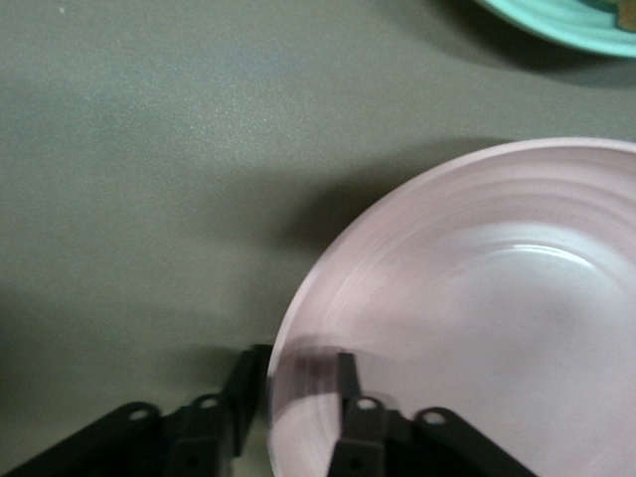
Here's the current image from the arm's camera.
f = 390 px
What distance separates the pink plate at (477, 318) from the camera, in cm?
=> 15.4 centimetres
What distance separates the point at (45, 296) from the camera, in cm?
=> 15.2 centimetres
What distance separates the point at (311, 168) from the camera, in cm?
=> 14.3 centimetres
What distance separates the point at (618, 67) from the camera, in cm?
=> 13.6 centimetres
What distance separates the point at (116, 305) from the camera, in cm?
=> 15.2 centimetres
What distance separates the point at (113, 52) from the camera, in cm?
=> 13.4 centimetres
